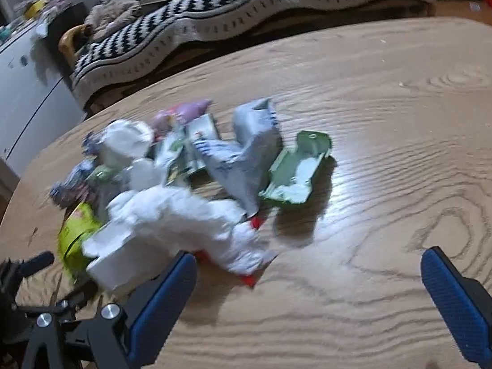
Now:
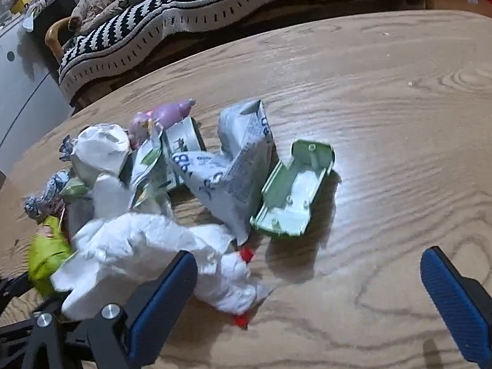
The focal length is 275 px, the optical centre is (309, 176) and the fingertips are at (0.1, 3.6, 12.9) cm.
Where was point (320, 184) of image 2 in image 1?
[319, 165]
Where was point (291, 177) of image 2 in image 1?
[295, 162]
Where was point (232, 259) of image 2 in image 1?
[243, 227]
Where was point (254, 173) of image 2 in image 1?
[263, 156]
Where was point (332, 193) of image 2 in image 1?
[329, 174]
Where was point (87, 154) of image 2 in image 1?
[116, 143]
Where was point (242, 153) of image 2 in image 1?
[255, 139]
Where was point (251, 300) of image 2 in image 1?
[258, 262]
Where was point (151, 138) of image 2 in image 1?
[173, 130]
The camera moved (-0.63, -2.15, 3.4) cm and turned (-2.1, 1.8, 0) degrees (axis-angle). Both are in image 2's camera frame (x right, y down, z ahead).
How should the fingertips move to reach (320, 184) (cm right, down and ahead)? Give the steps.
In image 1: (319, 165)
Lens distortion: small
Corrected for the turn = (319, 165) rotated by (2.1, -1.8, 0) degrees = (310, 155)
Disparity in y = 155 − 184 = -29 px
Pixels from centre = 155 − 176 = -21 px
Depth = (focal length × move down − pixels from centre × move ahead) ÷ disparity = (275 × (-2.15) − (-21) × 3.4) ÷ (-29) = (-591.25 − (-71.4)) ÷ (-29) = -519.85 ÷ (-29) = 17.9 cm
Right of the camera = (x − centre x) × depth ÷ focal length = (320 − 309) × 17.9 ÷ 275 = 0.7 cm
Down from the camera = (y − centre y) × depth ÷ focal length = (184 − 176) × 17.9 ÷ 275 = 0.5 cm
Offset = (right, down, depth) − fingertips = (0.7, 0.5, 17.9) − (0.1, 3.6, 12.9) = (0.6, -3.1, 5.0) cm
If I closed now, would that point be between the fingertips? no
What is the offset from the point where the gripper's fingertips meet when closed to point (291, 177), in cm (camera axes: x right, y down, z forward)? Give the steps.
In image 1: (295, 162)
Lens distortion: small
Corrected for the turn = (295, 162) rotated by (2.1, -1.8, 0) degrees = (286, 152)
Disparity in y = 152 − 177 = -25 px
Pixels from centre = 152 − 176 = -24 px
Depth = (focal length × move down − pixels from centre × move ahead) ÷ disparity = (275 × (-2.15) − (-24) × 3.4) ÷ (-25) = (-591.25 − (-81.6)) ÷ (-25) = -509.65 ÷ (-25) = 20.4 cm
Right of the camera = (x − centre x) × depth ÷ focal length = (291 − 309) × 20.4 ÷ 275 = -1.3 cm
Down from the camera = (y − centre y) × depth ÷ focal length = (177 − 176) × 20.4 ÷ 275 = 0.1 cm
Offset = (right, down, depth) − fingertips = (-1.3, 0.1, 20.4) − (0.1, 3.6, 12.9) = (-1.4, -3.5, 7.5) cm
If I closed now, would that point be between the fingertips? no
